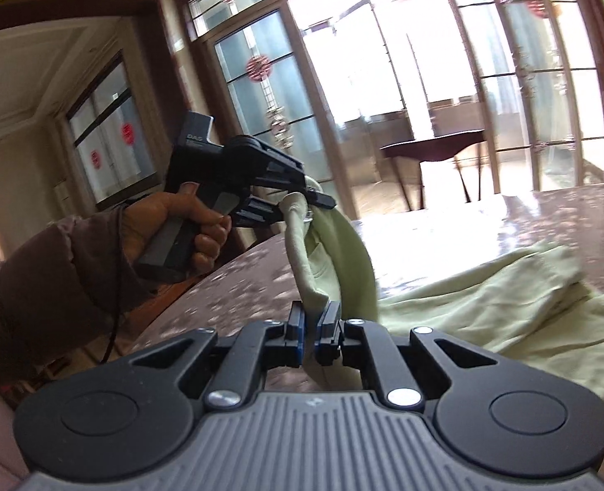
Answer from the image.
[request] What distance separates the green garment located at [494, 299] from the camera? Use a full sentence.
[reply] Along the camera's viewing axis, the green garment located at [494, 299] is 34.6 cm out.
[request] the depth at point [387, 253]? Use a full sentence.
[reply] Seen from the camera, point [387, 253] lies at a depth of 60.0 cm.
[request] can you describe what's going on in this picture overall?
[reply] two black grippers are holding up part of a pale green cloth over a brownish table, and a person's hand is gripping the handle of the one on the left. the rest of the cloth lies on the table. behind it there are tall glass doors and windows with red round decorations, and bright light coming in.
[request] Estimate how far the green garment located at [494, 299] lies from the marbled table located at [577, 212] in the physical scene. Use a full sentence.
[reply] A string stretched from the marbled table located at [577, 212] to the green garment located at [494, 299] would measure 37.0 cm.
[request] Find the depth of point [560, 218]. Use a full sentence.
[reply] The distance from the camera to point [560, 218] comes out to 46.0 cm.
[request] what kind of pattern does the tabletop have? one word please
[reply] speckled
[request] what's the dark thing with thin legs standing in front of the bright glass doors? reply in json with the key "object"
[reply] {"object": "chair"}
